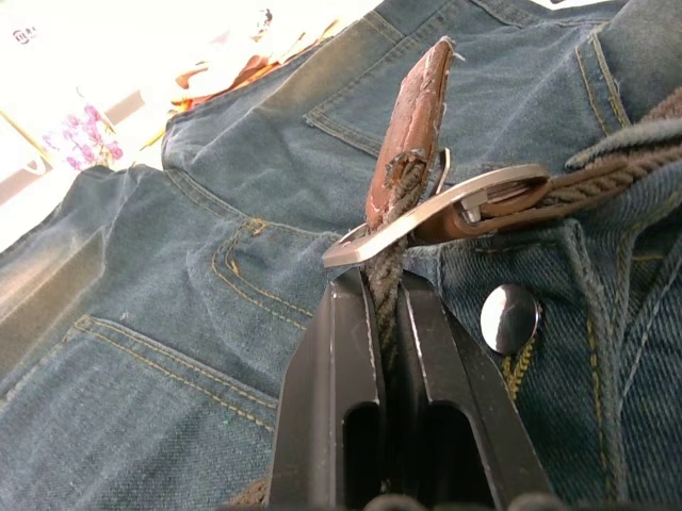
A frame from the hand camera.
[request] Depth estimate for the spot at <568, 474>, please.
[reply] 7.6 cm
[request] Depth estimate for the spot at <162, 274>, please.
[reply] 21.8 cm
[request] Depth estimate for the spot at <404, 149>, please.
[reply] 8.3 cm
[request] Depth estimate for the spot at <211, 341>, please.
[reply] 16.4 cm
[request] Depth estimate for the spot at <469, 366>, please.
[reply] 6.5 cm
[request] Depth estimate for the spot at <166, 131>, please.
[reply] 41.4 cm
